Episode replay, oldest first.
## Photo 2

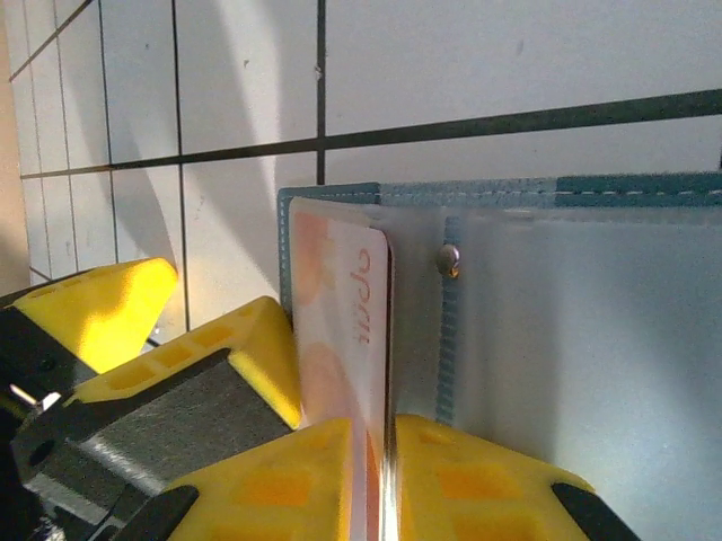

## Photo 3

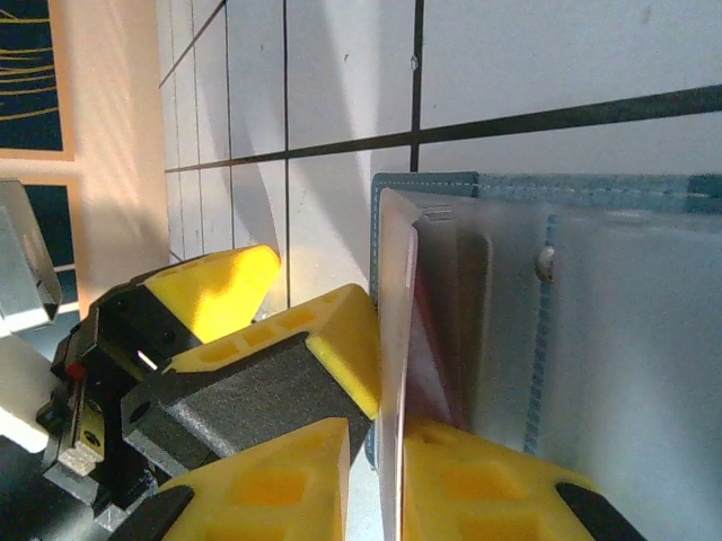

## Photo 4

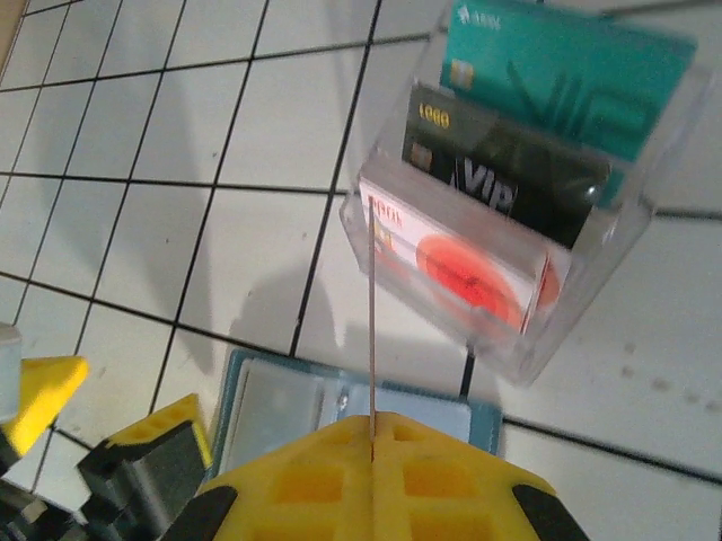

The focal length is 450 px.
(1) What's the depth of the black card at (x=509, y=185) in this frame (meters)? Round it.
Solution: Around 0.17m.
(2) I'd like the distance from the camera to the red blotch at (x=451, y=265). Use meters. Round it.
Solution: Around 0.18m.
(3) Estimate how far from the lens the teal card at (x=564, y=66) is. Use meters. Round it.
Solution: Around 0.16m.
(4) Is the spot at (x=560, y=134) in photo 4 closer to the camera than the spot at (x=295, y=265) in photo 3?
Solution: Yes.
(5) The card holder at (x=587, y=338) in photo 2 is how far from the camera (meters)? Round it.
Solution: Around 0.09m.
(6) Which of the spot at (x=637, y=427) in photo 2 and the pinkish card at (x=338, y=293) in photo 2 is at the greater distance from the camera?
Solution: The pinkish card at (x=338, y=293) in photo 2.
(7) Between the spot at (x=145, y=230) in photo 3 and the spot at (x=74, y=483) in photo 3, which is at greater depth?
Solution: The spot at (x=145, y=230) in photo 3.
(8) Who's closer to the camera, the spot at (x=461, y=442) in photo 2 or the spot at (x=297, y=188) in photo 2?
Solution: The spot at (x=461, y=442) in photo 2.
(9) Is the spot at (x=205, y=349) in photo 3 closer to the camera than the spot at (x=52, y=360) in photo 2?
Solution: Yes.
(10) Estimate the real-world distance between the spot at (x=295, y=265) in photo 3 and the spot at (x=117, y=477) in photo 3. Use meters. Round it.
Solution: Around 0.12m.
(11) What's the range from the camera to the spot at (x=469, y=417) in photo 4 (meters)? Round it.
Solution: Around 0.20m.
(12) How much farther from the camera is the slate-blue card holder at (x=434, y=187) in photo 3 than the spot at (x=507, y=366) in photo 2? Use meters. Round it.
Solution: 0.03m.
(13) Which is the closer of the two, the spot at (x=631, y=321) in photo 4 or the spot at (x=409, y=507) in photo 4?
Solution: The spot at (x=409, y=507) in photo 4.
